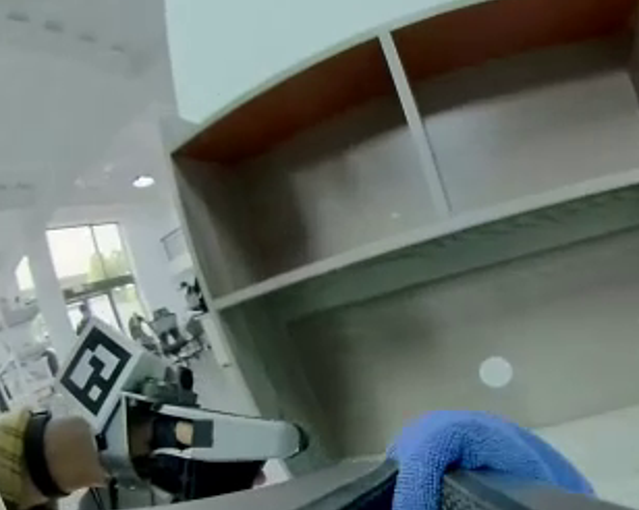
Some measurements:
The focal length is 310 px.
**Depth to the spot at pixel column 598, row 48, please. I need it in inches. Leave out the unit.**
10.9

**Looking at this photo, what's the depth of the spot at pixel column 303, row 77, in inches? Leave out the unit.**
13.6

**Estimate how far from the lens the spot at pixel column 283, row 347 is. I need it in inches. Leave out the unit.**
19.8

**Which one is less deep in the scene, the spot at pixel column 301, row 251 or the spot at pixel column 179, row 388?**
spot at pixel column 179, row 388

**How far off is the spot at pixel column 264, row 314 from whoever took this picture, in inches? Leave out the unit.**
19.4

